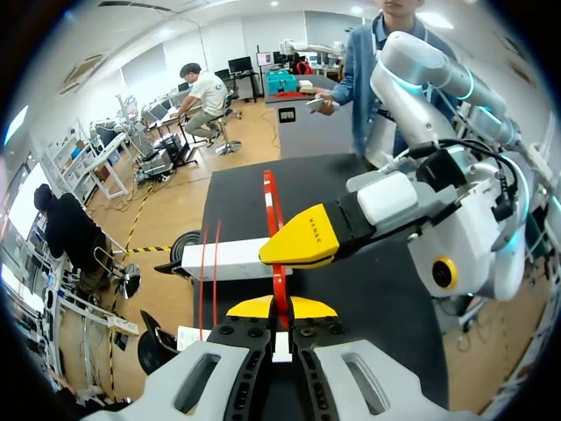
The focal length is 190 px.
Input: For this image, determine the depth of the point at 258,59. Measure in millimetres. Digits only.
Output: 2958
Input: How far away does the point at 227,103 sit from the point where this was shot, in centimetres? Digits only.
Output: 183.3
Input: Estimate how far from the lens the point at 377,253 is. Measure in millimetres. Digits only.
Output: 505
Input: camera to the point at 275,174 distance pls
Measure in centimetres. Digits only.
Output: 75.9
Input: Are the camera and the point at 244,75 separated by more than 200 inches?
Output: no
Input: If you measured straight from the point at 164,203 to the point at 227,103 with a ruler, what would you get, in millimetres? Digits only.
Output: 1410
